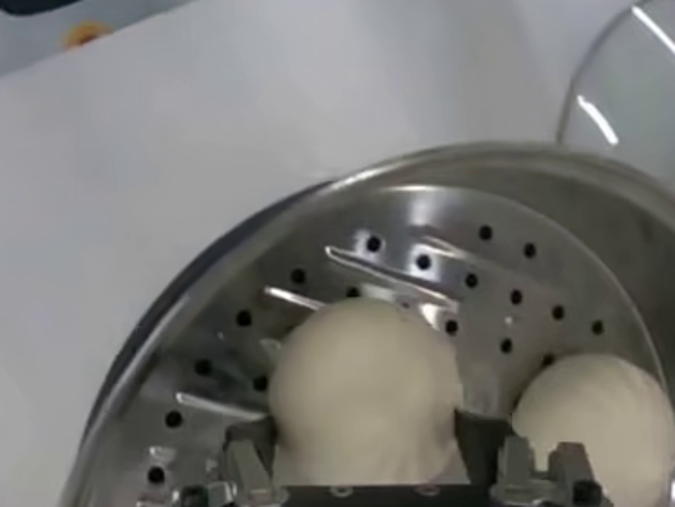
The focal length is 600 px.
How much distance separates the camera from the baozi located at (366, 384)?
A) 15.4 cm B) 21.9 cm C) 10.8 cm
B) 21.9 cm
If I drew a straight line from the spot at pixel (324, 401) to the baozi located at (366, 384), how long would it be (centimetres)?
1.7 cm
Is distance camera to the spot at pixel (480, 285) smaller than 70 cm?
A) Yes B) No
A) Yes
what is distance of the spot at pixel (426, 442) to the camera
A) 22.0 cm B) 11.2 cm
A) 22.0 cm
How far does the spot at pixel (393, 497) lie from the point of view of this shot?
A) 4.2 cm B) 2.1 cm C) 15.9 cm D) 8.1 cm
C) 15.9 cm
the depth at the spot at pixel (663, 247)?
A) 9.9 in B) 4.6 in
A) 9.9 in
